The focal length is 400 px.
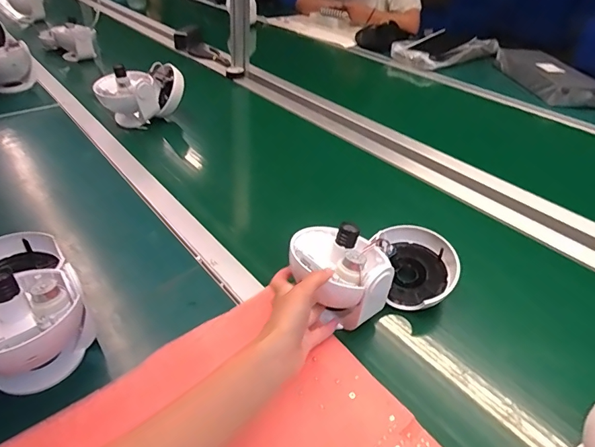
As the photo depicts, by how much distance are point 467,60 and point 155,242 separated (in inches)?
49.03

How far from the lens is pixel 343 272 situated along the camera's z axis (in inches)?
17.06

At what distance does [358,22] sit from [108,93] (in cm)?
127.5

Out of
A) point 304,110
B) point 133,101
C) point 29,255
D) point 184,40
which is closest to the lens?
point 29,255

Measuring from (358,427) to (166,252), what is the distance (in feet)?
1.067

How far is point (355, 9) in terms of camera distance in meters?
1.718

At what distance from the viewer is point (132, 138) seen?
2.906 ft

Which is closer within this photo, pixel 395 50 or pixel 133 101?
pixel 133 101

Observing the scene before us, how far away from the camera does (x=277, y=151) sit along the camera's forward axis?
1332mm

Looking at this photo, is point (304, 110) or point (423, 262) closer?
point (423, 262)

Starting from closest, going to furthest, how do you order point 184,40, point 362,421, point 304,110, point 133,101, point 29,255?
point 362,421 → point 29,255 → point 133,101 → point 304,110 → point 184,40

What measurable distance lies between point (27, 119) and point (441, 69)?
3.758 ft

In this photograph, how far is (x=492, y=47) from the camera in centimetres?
140.9

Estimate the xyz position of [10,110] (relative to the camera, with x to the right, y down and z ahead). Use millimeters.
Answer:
(-633, -248, 860)

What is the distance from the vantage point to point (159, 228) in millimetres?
568

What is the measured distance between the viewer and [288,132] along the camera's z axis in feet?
4.217

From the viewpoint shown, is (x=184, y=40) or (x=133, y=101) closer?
(x=133, y=101)

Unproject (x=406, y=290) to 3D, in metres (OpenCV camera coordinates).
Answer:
(0.139, 0.086, 0.525)

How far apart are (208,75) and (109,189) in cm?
71.0

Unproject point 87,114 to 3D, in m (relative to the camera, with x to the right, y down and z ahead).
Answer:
(-0.455, -0.234, 0.850)

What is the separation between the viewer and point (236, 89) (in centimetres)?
117.1

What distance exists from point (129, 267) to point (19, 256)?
140 mm

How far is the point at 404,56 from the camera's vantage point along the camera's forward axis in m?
1.302
